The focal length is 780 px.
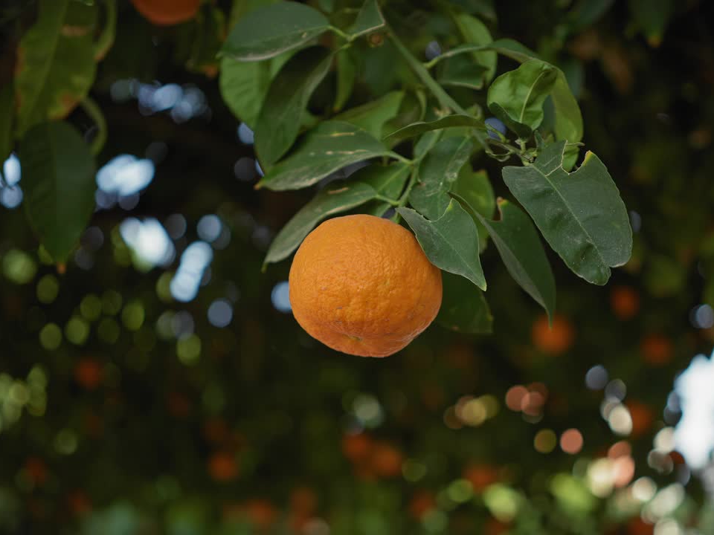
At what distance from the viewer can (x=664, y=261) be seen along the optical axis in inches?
81.6

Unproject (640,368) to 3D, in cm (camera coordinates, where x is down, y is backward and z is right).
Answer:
(32, -244, 89)

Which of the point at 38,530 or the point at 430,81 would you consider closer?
the point at 430,81

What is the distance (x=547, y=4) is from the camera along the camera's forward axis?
4.25 ft

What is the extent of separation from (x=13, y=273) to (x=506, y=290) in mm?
1872

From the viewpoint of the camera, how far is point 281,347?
9.26 ft

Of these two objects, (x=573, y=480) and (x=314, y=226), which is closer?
(x=314, y=226)

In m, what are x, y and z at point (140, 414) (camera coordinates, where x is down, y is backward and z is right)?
(0.59, -3.14, -0.87)

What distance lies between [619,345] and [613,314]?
0.33ft

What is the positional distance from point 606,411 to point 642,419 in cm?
40

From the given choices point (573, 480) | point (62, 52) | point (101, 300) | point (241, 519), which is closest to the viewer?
point (62, 52)

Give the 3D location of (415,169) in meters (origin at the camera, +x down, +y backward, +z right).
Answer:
(-0.09, -0.74, 0.06)

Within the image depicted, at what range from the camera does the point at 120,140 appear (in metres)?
1.99

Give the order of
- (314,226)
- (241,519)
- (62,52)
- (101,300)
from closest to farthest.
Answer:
(314,226), (62,52), (101,300), (241,519)

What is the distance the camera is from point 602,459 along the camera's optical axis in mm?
3104

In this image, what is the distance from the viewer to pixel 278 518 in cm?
583

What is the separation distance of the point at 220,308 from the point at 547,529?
212 cm

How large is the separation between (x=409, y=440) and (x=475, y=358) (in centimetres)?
87

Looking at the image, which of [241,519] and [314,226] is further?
[241,519]

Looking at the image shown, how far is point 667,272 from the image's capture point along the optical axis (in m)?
2.07

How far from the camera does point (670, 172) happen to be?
1907 millimetres

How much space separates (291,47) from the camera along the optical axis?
2.55ft

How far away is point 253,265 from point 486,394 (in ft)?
3.86
